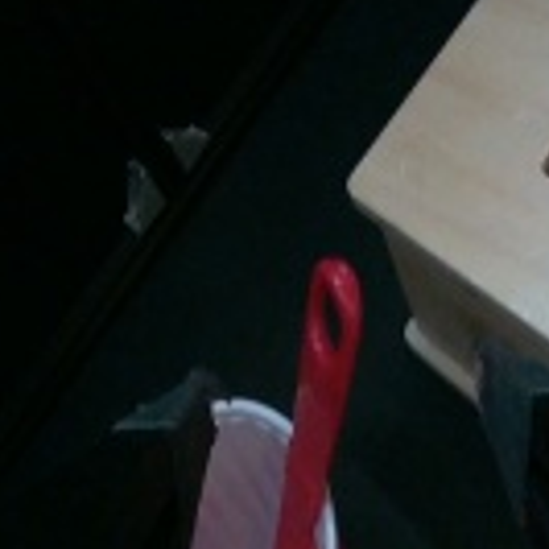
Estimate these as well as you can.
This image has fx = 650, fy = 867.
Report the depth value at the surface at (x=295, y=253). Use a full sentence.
Looking through the camera, the surface at (x=295, y=253) is about 44.3 centimetres away.

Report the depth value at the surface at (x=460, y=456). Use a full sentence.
Looking through the camera, the surface at (x=460, y=456) is about 34.2 centimetres away.

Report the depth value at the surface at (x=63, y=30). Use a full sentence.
Looking through the camera, the surface at (x=63, y=30) is about 42.3 centimetres away.

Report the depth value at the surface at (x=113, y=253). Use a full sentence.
Looking through the camera, the surface at (x=113, y=253) is about 48.9 centimetres away.

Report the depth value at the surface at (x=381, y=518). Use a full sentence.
Looking through the camera, the surface at (x=381, y=518) is about 34.7 centimetres away.

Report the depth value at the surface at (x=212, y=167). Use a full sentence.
Looking through the camera, the surface at (x=212, y=167) is about 49.9 centimetres away.

